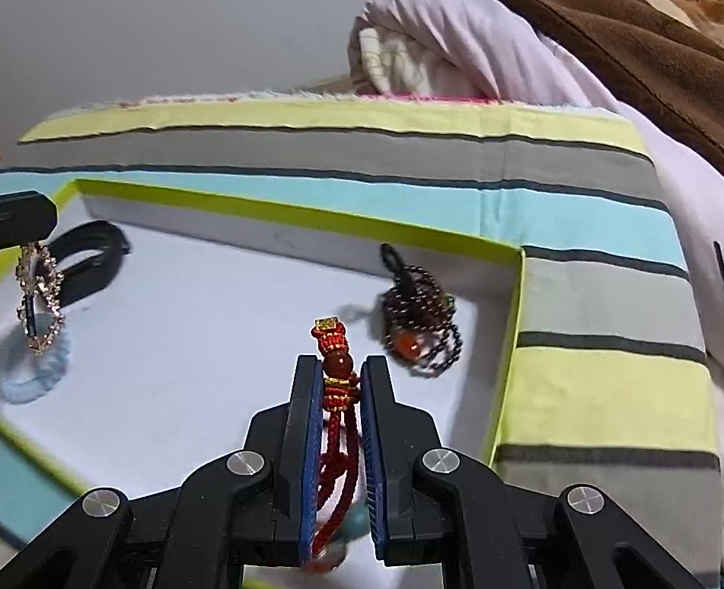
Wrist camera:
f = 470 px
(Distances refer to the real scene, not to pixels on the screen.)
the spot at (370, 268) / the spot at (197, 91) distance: 1201 mm
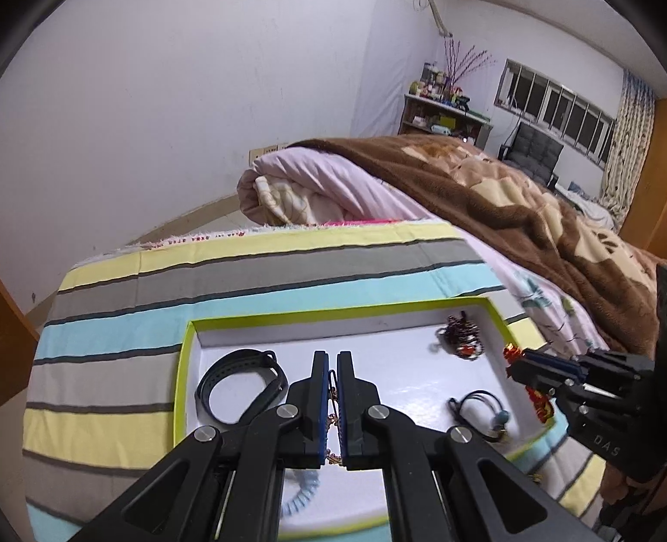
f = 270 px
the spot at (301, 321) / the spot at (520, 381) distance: 175 mm
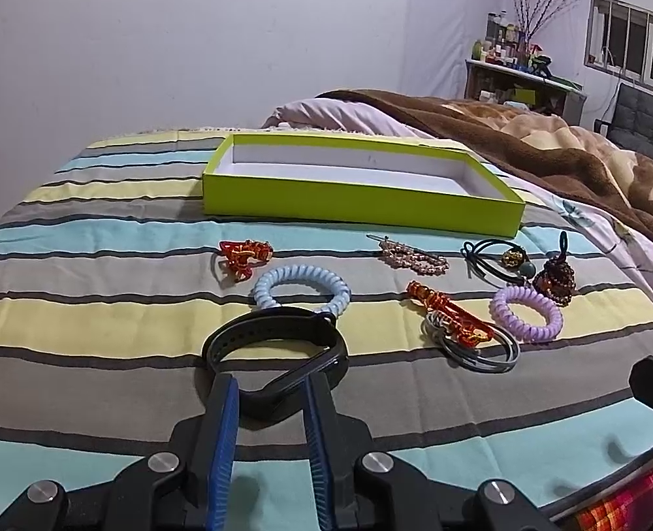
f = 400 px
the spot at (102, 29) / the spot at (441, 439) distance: 1410 mm
